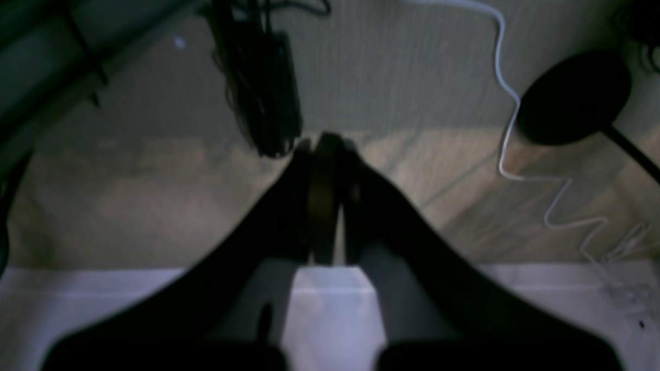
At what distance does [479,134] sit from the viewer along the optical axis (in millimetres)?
506

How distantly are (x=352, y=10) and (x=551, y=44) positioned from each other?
28.1 centimetres

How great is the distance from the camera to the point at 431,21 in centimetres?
38.0

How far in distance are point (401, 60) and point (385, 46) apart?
3.1cm

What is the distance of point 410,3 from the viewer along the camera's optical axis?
364mm

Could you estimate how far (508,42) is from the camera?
399 mm

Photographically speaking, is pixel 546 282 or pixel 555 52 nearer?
pixel 555 52

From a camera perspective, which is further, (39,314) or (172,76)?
(39,314)

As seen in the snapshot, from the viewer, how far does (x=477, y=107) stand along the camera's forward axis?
18.48 inches

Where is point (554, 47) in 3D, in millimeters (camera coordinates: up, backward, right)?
(193, -405, 314)

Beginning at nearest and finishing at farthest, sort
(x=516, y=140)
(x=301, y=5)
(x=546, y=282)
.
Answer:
(x=301, y=5)
(x=516, y=140)
(x=546, y=282)

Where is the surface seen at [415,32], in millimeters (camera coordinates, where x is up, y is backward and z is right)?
(202, -389, 114)

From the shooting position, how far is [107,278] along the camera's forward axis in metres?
1.030

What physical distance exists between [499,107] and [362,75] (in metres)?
0.232

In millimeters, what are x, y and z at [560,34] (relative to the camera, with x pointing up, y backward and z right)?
(205, -392, 314)

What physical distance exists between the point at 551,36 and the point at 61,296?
1.476 m

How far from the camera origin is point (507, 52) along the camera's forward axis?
409 millimetres

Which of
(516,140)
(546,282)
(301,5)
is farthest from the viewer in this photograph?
(546,282)

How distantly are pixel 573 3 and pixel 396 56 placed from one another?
228 mm

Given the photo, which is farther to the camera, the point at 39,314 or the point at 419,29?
the point at 39,314

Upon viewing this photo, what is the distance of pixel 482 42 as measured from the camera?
399mm

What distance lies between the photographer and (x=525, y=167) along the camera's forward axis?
55.8cm

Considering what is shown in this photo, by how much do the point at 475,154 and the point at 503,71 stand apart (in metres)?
0.154
